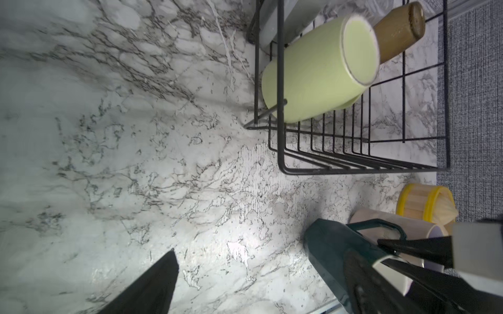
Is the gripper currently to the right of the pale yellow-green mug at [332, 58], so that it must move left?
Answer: no
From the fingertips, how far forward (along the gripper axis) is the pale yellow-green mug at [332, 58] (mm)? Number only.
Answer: 102
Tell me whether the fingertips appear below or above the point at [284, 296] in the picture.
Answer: above
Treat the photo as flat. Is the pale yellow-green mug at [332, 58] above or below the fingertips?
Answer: above
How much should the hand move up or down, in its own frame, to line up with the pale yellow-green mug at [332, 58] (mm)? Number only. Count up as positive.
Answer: 93
